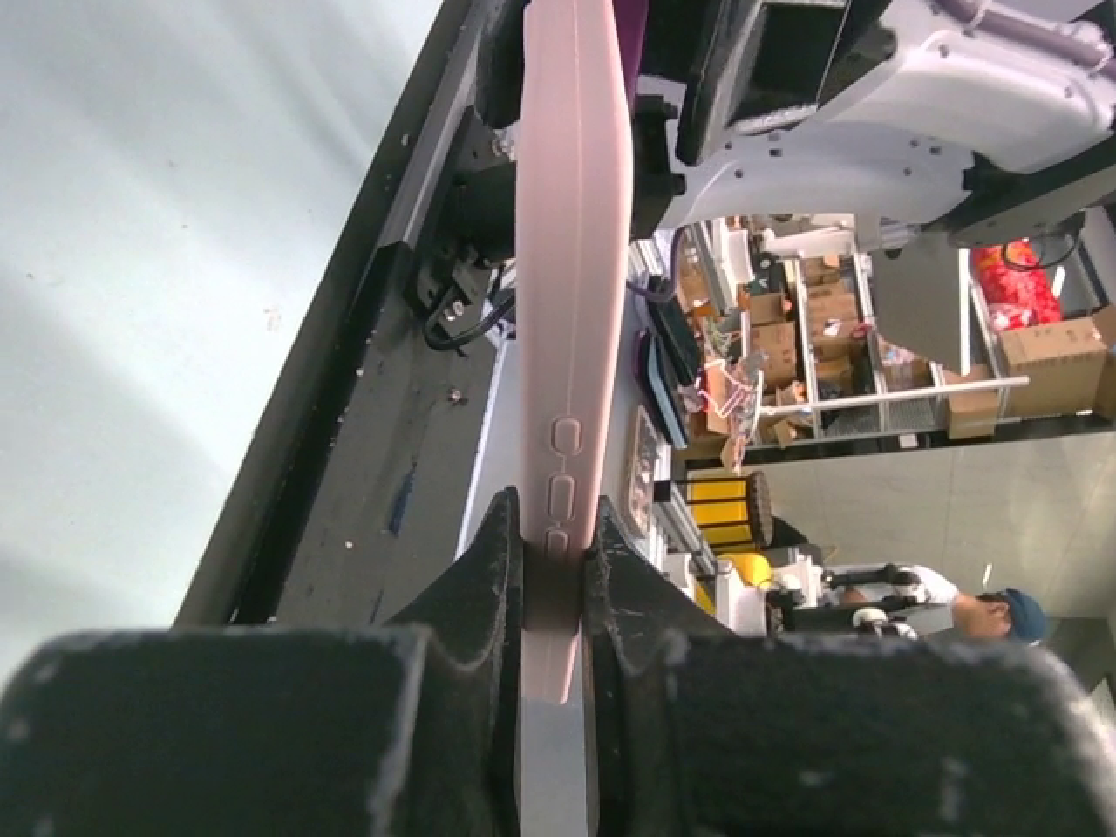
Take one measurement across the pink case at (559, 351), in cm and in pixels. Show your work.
Actual span ≈ 1.2 cm
Edge pixels: (522, 351), (616, 351)
Span in the image = 616 - 522 = 94 px
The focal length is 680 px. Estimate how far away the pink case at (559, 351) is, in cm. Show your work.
Depth = focal length * actual span / span in the image = 680 * 1.2 / 94 = 8.7 cm
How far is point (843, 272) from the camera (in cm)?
434.9
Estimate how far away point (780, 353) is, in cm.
432.2
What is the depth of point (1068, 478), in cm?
414.9
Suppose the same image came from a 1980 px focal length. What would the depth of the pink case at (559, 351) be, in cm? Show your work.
Depth = focal length * actual span / span in the image = 1980 * 1.2 / 94 = 25.3 cm
